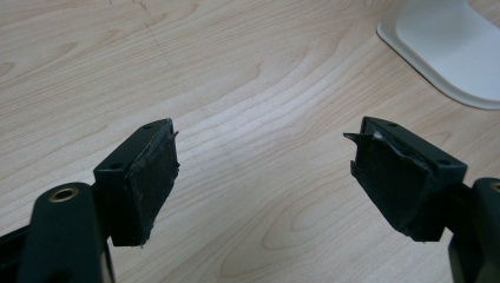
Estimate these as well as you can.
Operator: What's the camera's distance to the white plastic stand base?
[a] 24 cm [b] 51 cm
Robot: a
